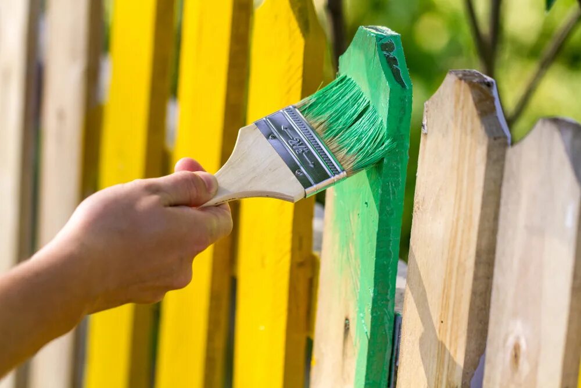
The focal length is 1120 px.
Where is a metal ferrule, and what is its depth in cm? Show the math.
Position in the image: (301, 149)
Edges: (272, 114), (331, 184)
Apparent size = sqrt((331 - 272)^2 + (184 - 114)^2) = 92 px
Physical size ≈ 6.6 cm
Distance from the camera = focal length * physical size / apparent size = 1120 * 6.6 / 92 = 80.3 cm
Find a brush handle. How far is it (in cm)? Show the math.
Position in the image: (255, 171)
Edges: (222, 167), (303, 188)
Apparent size = sqrt((303 - 222)^2 + (188 - 167)^2) = 84 px
Physical size ≈ 6.1 cm
Distance from the camera = focal length * physical size / apparent size = 1120 * 6.1 / 84 = 81.3 cm
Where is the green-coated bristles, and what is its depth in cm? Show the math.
Position in the image: (347, 124)
Edges: (321, 89), (376, 161)
Apparent size = sqrt((376 - 321)^2 + (161 - 89)^2) = 91 px
Physical size ≈ 6.6 cm
Distance from the camera = focal length * physical size / apparent size = 1120 * 6.6 / 91 = 81.2 cm
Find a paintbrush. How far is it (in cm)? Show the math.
Position in the image: (305, 146)
Edges: (203, 205), (377, 111)
Apparent size = sqrt((377 - 203)^2 + (205 - 111)^2) = 198 px
Physical size ≈ 14.3 cm
Distance from the camera = focal length * physical size / apparent size = 1120 * 14.3 / 198 = 80.9 cm
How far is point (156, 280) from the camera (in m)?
0.832
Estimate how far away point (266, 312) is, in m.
0.994
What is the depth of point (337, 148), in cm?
80.2
